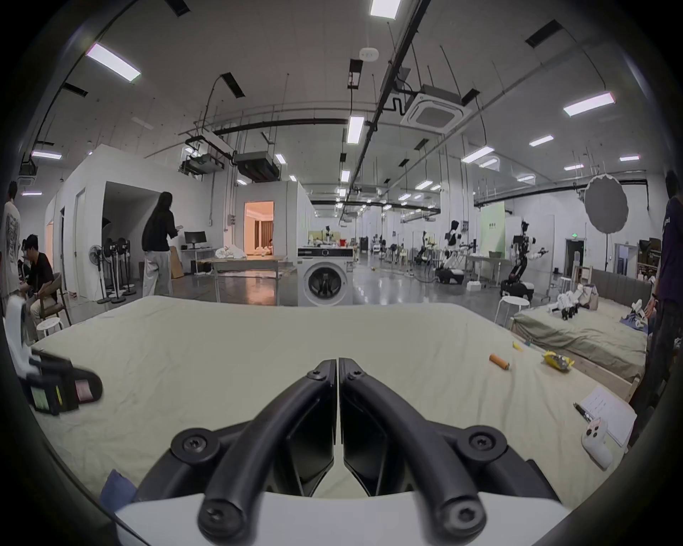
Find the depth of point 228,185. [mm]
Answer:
5841 millimetres
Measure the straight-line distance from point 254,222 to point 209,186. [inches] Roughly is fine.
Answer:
87 inches
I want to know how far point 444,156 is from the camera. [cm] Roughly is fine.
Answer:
606 centimetres
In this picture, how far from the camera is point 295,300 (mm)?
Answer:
3158 millimetres
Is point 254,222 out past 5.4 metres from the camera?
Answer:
yes
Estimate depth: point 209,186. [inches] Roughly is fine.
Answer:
220 inches
